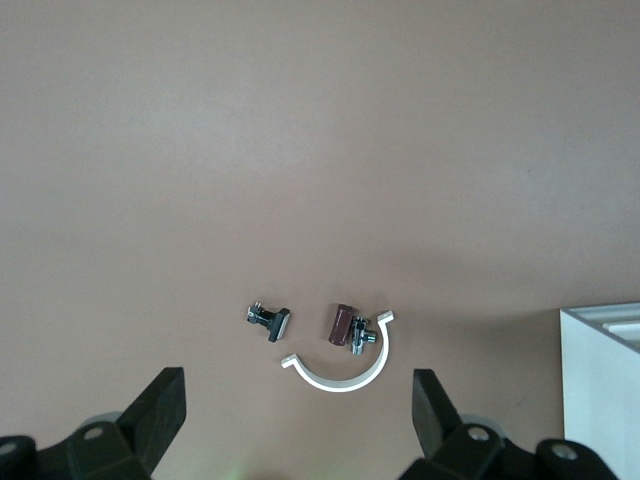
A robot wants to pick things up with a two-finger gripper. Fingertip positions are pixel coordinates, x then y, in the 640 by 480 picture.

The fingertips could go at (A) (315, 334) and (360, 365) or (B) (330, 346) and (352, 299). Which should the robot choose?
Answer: B

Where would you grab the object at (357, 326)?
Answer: [[340, 349], [365, 310]]

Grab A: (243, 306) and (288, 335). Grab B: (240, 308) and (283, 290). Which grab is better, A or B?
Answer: A

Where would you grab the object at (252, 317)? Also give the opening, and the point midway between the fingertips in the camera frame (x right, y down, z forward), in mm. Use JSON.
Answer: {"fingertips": [[249, 327], [292, 310]], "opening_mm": 77, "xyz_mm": [-85, 122, 634]}

